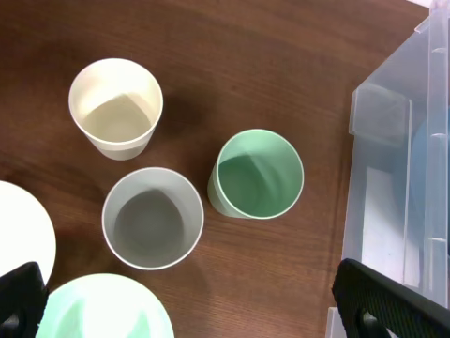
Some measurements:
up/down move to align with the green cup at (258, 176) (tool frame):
Down by 3 inches.
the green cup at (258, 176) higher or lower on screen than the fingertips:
Higher.
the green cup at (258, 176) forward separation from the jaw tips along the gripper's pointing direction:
9 inches.
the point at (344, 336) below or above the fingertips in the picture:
Below.
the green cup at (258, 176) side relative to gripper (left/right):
Right.
